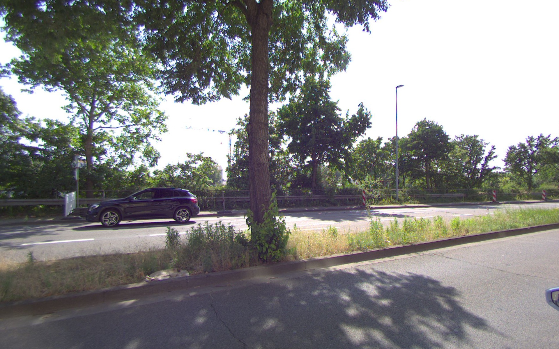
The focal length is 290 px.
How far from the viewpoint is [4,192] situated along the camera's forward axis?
14258mm

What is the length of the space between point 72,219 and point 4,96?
30.2ft

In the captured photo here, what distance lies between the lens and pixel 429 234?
7.56 metres

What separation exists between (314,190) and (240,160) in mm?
6350

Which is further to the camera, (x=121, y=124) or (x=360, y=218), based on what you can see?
(x=121, y=124)

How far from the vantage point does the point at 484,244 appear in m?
6.91

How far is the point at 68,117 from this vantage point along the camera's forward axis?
19.2 meters

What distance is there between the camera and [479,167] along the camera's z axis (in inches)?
1420

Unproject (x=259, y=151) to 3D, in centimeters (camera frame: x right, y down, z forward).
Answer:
(-45, -49, 583)

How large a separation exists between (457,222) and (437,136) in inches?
881

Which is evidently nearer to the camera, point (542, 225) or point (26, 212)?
point (542, 225)

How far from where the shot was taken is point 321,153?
2471cm

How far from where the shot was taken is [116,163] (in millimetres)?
18975

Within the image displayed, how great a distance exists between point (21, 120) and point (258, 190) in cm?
1920

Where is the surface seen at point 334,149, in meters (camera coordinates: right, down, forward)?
(4.73, -2.38, 25.87)

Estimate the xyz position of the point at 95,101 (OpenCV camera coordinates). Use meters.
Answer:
(-11.04, -4.27, 17.02)

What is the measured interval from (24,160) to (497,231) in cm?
2028

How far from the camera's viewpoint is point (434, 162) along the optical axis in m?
33.1

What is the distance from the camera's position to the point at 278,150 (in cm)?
2596

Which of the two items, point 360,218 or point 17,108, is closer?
point 360,218

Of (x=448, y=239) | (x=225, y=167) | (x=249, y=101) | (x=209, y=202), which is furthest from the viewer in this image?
(x=225, y=167)

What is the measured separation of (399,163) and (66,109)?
29.2 m

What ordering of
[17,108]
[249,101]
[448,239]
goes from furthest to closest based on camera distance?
[17,108] > [448,239] > [249,101]
